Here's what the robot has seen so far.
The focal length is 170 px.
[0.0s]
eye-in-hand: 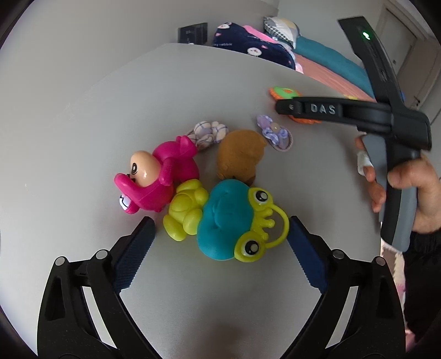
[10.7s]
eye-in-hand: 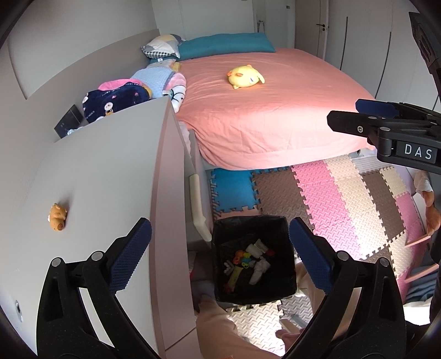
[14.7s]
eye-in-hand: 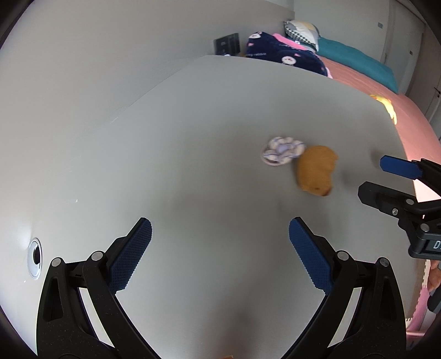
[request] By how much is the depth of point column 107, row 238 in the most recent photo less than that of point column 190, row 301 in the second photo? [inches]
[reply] 4.6
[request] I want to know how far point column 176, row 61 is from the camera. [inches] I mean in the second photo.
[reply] 58.0
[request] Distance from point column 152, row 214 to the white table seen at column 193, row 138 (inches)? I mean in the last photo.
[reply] 3.8
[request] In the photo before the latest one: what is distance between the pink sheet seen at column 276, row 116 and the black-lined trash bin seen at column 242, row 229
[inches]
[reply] 22.9
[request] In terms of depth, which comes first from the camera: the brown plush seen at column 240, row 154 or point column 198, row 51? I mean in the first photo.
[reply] brown plush seen at column 240, row 154
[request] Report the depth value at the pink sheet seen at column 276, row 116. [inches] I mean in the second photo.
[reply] 31.0
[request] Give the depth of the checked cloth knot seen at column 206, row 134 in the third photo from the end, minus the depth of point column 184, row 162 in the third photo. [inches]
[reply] -1.1
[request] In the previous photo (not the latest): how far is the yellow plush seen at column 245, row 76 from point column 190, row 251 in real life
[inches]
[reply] 40.2
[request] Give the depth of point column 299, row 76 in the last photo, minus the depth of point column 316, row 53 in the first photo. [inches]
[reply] -35.5
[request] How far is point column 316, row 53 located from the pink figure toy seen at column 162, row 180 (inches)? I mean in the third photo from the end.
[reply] 76.4
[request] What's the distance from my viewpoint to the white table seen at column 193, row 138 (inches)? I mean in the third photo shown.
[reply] 7.5
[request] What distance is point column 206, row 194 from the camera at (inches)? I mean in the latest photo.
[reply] 5.9
